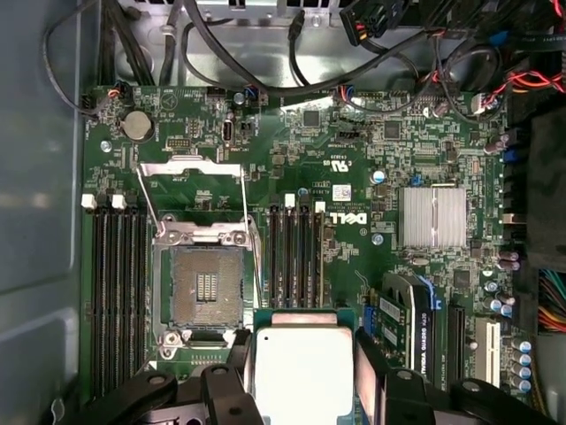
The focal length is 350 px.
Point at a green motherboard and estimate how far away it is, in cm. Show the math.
Pixel: (321, 207)
Opposite edges: (83, 244), (501, 244)
Apparent span = 501 - 83 = 418 px
Real span ≈ 30.0 cm
Distance = focal length × real span / apparent span = 350 × 30.0 / 418 = 25.1 cm
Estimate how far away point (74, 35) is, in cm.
23.7
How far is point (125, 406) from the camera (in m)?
0.09
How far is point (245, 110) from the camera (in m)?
0.25
